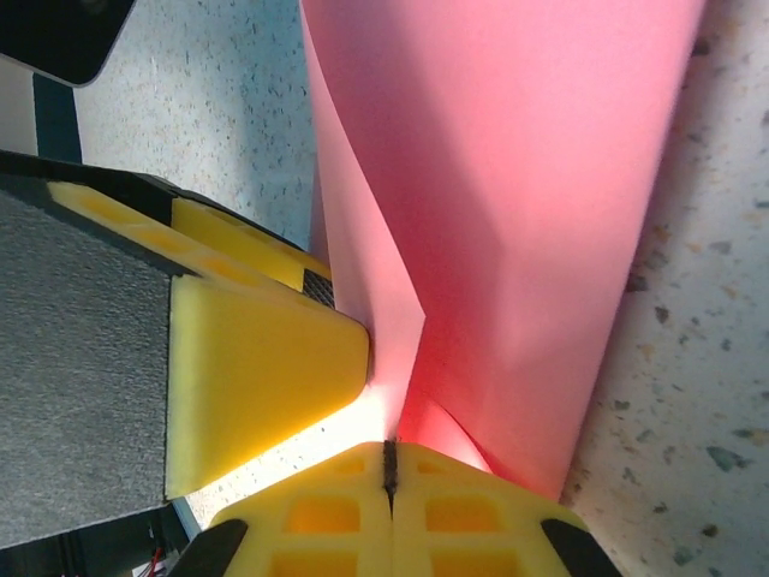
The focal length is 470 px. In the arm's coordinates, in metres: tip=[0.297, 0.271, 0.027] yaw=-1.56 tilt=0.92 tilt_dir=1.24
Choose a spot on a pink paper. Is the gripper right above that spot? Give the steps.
Pink paper: pixel (502, 123)
Going straight down, the gripper lands at: (454, 440)
Gap right in the image: about 0.011 m
Gap up in the image: about 0.066 m
Image right, in the arm's axes = (cos(yaw), sin(yaw)) = (cos(-1.56), sin(-1.56)) = (0.011, -1.000)
Image up, in the arm's axes = (-sin(yaw), cos(yaw)) = (1.000, 0.011)
Move = gap right * image right + gap up * image up = 0.011 * (0.011, -1.000) + 0.066 * (1.000, 0.011) = (0.066, -0.010) m
Goal = tip + move = (0.297, 0.271) + (0.066, -0.010) = (0.363, 0.261) m
Length of the move = sqrt(0.066^2 + (-0.010)^2) = 0.067 m
Lined up (within 0.02 m)? 0.067 >= 0.02, so no
